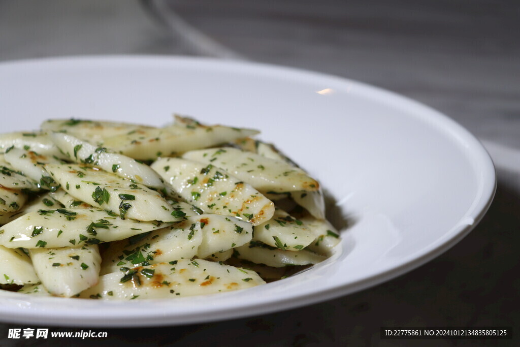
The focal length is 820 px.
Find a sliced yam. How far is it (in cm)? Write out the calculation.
Location: (173, 281)
Endpoints: (81, 293), (257, 275)
Apparent size = sqrt((257 - 81)^2 + (293 - 275)^2) = 177 px
Actual size: about 6.5 cm
Distance = focal length * actual size / apparent size = 820 * 6.5 / 177 = 30.1 cm
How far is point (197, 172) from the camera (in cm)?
36.3
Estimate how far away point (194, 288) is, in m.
0.299
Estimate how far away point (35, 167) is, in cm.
35.6
